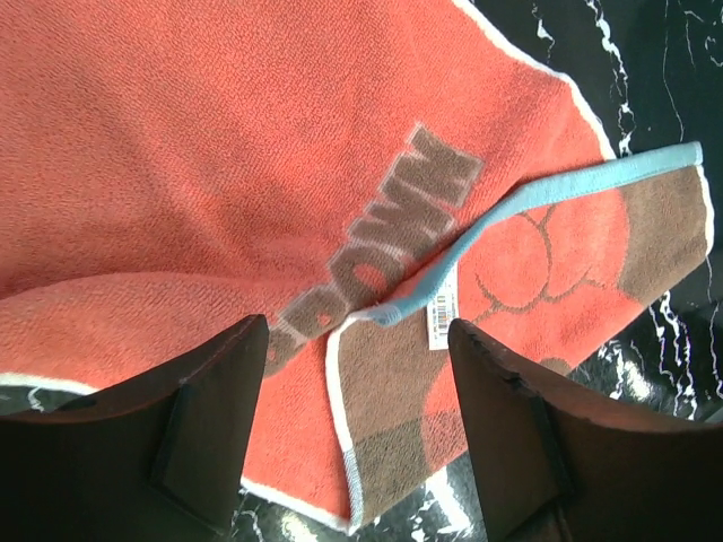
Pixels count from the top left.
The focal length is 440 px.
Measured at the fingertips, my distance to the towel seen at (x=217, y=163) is 9cm.
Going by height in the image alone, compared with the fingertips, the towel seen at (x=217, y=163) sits higher.
